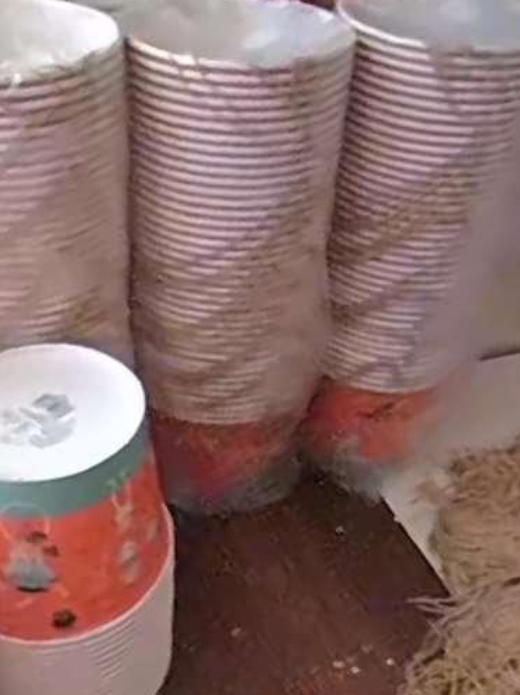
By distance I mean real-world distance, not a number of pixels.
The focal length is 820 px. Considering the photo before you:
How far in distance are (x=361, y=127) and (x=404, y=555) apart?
0.40 metres

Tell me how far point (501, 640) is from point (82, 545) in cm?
36.1

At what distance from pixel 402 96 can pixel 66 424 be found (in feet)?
1.09

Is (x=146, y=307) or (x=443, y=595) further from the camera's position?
(x=443, y=595)

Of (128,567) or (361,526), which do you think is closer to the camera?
(128,567)

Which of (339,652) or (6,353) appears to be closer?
(6,353)

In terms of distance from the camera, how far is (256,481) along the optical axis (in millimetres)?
755

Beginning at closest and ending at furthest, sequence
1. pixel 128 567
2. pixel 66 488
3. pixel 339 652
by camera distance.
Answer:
pixel 66 488 → pixel 128 567 → pixel 339 652

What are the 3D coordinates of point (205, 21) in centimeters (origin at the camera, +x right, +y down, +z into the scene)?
(-3.8, -22.6, 57.6)

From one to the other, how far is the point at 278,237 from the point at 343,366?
19.0 centimetres

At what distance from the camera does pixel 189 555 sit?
0.72m

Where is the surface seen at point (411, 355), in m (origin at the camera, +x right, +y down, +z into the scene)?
(0.133, 0.007, 0.732)

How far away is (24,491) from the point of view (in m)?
0.47

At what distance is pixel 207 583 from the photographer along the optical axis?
2.368ft

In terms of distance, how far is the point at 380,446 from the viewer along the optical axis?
32.61 inches

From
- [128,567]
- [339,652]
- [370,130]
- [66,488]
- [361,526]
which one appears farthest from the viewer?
[361,526]

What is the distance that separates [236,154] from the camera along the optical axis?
21.79 inches

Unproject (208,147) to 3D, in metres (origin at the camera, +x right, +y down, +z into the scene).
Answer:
(-0.035, -0.134, 0.552)

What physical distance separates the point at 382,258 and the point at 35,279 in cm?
29.0

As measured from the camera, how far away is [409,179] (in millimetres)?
638

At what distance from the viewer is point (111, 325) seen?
610 mm

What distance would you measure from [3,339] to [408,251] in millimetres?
327

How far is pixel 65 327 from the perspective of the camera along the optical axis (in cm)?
57.1
